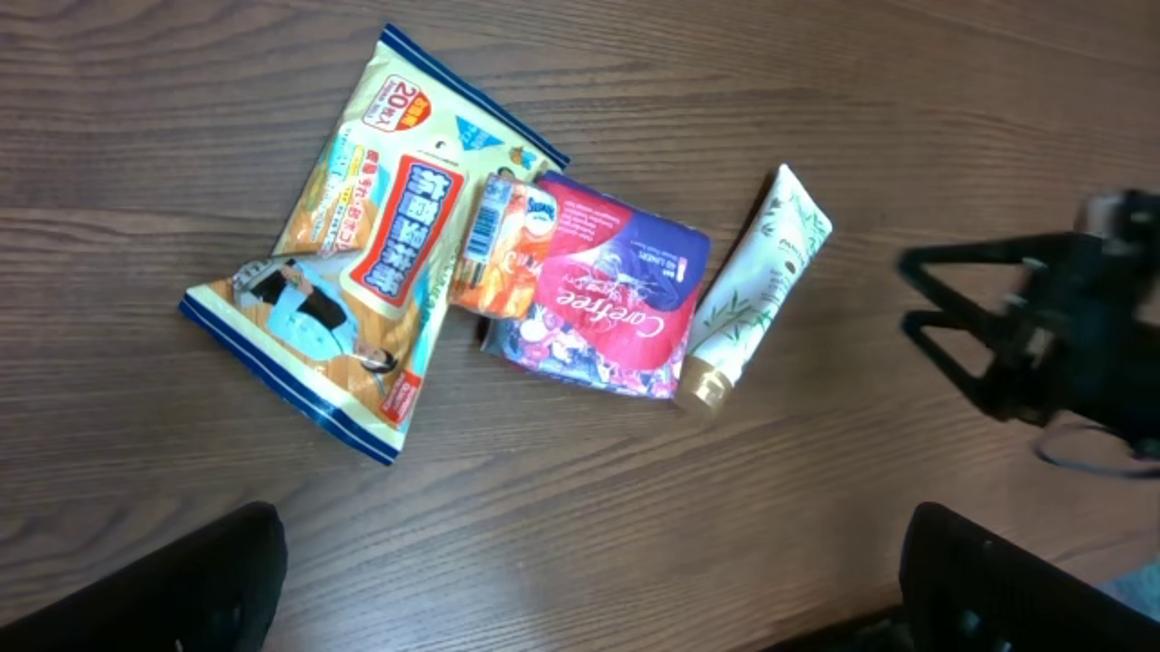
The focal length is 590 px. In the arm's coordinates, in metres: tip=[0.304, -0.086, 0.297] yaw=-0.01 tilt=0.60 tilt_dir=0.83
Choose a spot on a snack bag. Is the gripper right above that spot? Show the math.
Snack bag: pixel (323, 314)
Going straight down, the gripper lands at: (391, 376)
Gap right in the image ≈ -0.034 m
Gap up in the image ≈ 0.034 m
Image right, in the arm's axes = (cos(yaw), sin(yaw)) = (cos(-0.01), sin(-0.01)) = (1.000, -0.010)
Image up, in the arm's axes = (-sin(yaw), cos(yaw)) = (0.010, 1.000)
Move = gap right · image right + gap up · image up = -0.034 · (1.000, -0.010) + 0.034 · (0.010, 1.000) = (-0.034, 0.034) m
Goal = tip + move = (0.304, -0.086) + (-0.034, 0.034) = (0.270, -0.052) m
Distance to move = √((-0.034)² + 0.034²) = 0.048 m
Lined up (within 0.02 m)? 0.048 ≥ 0.02, so no
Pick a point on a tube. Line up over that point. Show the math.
Tube: pixel (787, 234)
Going straight down, the gripper lands at: (391, 376)
Gap right in the image ≈ 0.304 m
Gap up in the image ≈ 0.101 m
Image right, in the arm's axes = (cos(yaw), sin(yaw)) = (cos(-0.01), sin(-0.01)) = (1.000, -0.010)
Image up, in the arm's axes = (-sin(yaw), cos(yaw)) = (0.010, 1.000)
Move = gap right · image right + gap up · image up = 0.304 · (1.000, -0.010) + 0.101 · (0.010, 1.000) = (0.305, 0.098) m
Goal = tip + move = (0.304, -0.086) + (0.305, 0.098) = (0.609, 0.012) m
Distance to move = √(0.305² + 0.098²) = 0.320 m
Lined up already (within 0.02 m)? 0.320 ≥ 0.02, so no
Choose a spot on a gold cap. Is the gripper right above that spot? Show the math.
Gold cap: pixel (702, 392)
Going straight down, the gripper lands at: (391, 376)
Gap right in the image ≈ 0.212 m
Gap up in the image ≈ -0.019 m
Image right, in the arm's axes = (cos(yaw), sin(yaw)) = (cos(-0.01), sin(-0.01)) = (1.000, -0.010)
Image up, in the arm's axes = (-sin(yaw), cos(yaw)) = (0.010, 1.000)
Move = gap right · image right + gap up · image up = 0.212 · (1.000, -0.010) + (-0.019) · (0.010, 1.000) = (0.212, -0.021) m
Goal = tip + move = (0.304, -0.086) + (0.212, -0.021) = (0.516, -0.107) m
Distance to move = √(0.212² + (-0.021)²) = 0.213 m
Lined up (within 0.02 m)? 0.213 ≥ 0.02, so no
